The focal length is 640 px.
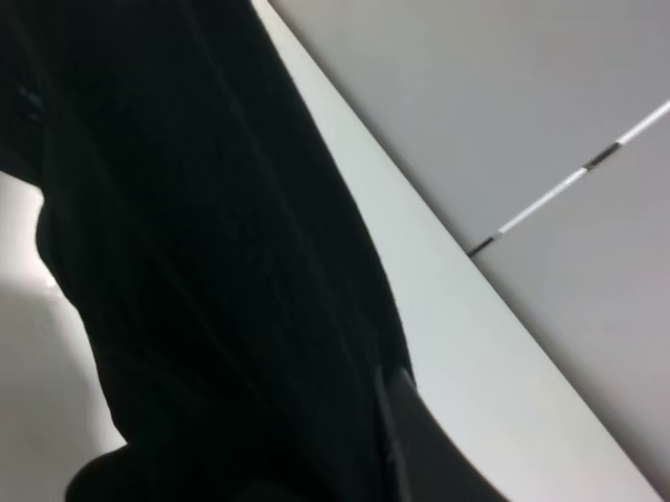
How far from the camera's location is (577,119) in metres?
0.70

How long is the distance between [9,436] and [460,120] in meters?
0.64

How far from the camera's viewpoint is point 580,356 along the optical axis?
2.560ft

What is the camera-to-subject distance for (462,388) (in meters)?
0.68

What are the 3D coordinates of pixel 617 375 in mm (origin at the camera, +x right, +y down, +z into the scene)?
(330, 146, 759)

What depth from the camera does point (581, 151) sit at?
2.311ft

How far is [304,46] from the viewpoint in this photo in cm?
84.4

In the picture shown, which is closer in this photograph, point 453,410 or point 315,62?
point 453,410

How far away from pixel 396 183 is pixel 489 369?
246mm

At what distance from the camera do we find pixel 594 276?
2.394 ft

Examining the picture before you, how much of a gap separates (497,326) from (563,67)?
0.972 feet

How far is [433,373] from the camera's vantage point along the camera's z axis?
0.67 m

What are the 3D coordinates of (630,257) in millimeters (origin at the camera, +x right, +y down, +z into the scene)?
(316, 6, 693)

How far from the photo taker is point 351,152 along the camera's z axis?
2.530 ft

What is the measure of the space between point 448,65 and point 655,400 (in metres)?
0.46
